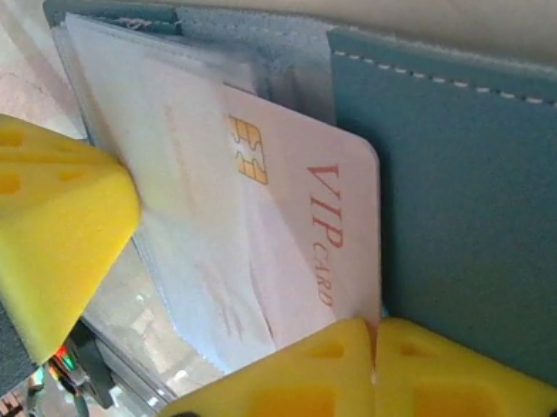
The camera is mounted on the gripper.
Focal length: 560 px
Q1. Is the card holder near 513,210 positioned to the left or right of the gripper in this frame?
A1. right

